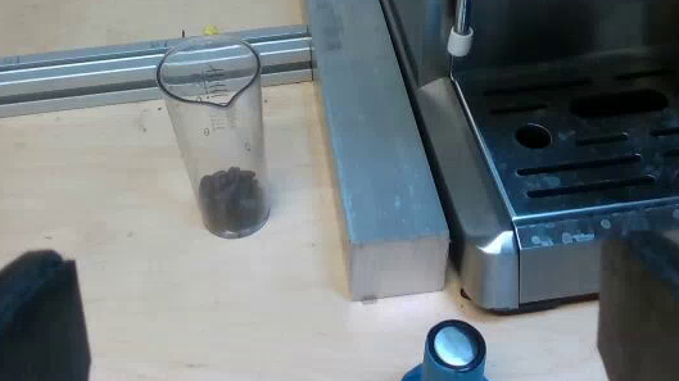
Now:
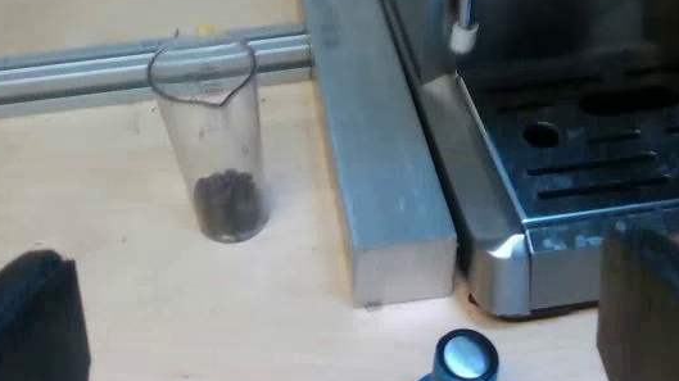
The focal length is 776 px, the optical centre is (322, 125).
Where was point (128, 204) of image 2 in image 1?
[135, 199]
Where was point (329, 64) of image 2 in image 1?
[330, 66]
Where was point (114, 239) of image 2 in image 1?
[121, 232]
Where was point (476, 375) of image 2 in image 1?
[465, 363]
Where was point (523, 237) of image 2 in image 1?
[512, 234]
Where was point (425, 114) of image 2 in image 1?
[422, 116]
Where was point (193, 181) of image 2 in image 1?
[198, 178]
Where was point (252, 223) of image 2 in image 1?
[254, 219]
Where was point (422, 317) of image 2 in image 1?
[416, 310]
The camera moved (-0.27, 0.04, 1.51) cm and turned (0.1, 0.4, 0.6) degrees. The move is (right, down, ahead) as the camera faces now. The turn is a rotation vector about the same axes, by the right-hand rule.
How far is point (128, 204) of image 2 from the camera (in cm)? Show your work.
In image 1: (135, 199)
Lens distortion: small
With the camera's turn undone = (135, 199) rotated by (-0.1, -0.4, -0.6) degrees = (130, 202)
Parallax in x = 130 - 128 = 2 px, too small to triangulate
Estimated depth ~ 45.7 cm
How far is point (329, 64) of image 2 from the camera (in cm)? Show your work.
In image 1: (330, 66)
Lens distortion: small
With the camera's turn undone = (330, 66) rotated by (-0.1, -0.4, -0.6) degrees = (324, 67)
Parallax in x = 324 - 329 = -5 px, too small to triangulate
Estimated depth ~ 46.4 cm
